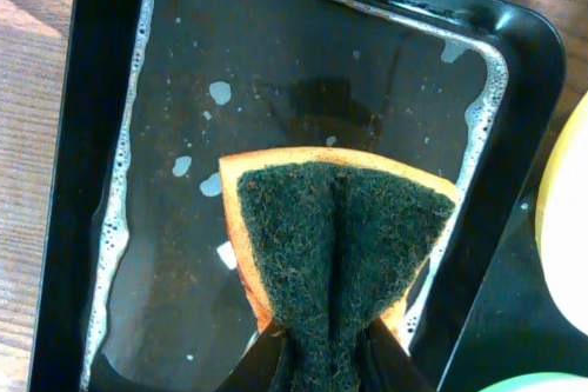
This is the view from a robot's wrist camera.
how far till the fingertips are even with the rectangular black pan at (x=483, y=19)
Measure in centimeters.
10.9 centimeters

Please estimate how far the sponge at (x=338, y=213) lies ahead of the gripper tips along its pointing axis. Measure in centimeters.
0.9 centimeters

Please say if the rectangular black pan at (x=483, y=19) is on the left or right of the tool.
Right

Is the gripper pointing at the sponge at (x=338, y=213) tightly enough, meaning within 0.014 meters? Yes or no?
No

